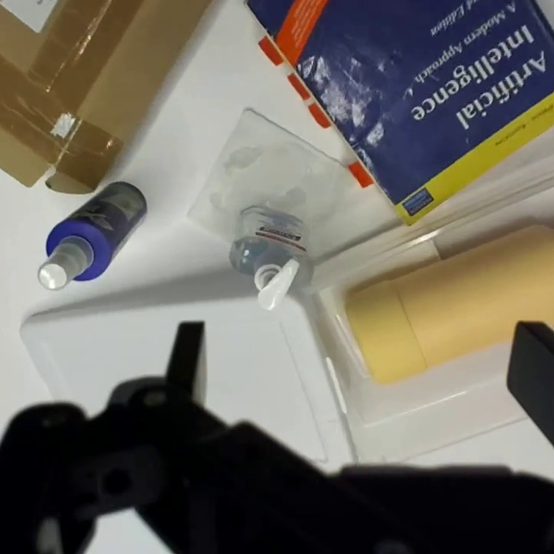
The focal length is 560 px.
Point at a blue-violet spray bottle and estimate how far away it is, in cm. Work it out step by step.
Position in the image: (95, 230)
Edges: (72, 214), (110, 262)
Size in the image = √((110 - 72)² + (262 - 214)²) = 61 px
Real size ≈ 4.7 cm
Distance from the camera = focal length × real size / size in the image = 560 × 4.7 / 61 = 43.1 cm
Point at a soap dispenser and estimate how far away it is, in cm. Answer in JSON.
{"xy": [274, 245], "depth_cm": 45.6}
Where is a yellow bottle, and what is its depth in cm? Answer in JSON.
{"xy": [475, 295], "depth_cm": 50.6}
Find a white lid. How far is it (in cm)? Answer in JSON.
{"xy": [245, 372], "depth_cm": 51.2}
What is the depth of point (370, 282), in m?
0.58
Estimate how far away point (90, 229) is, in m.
0.43
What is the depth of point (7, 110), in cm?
48.1
